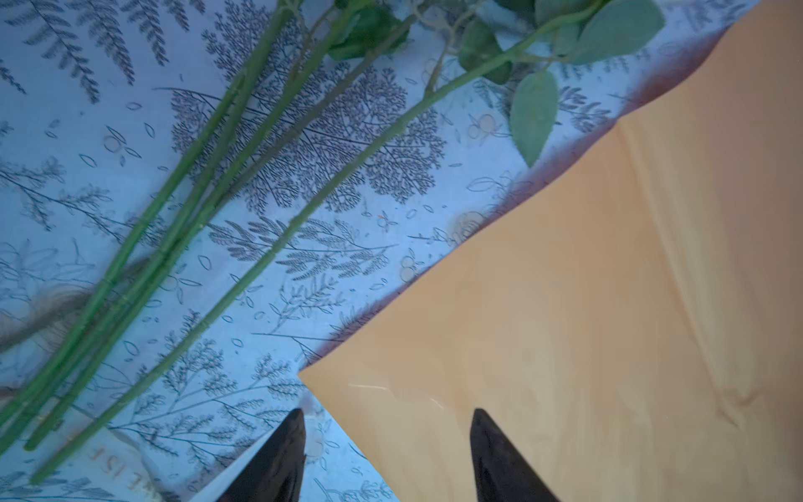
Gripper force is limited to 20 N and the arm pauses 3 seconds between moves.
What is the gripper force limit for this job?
20 N
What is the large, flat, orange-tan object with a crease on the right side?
It looks like a sheet of paper.
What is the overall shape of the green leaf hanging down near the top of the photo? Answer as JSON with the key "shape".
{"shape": "oval"}
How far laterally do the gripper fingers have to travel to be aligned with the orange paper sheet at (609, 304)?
0.179m right
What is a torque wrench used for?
It is used to tighten a bolt or nut to a set amount of turning force.
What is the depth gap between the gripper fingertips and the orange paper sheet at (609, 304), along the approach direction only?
about 0.124m
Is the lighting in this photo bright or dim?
Fairly dim
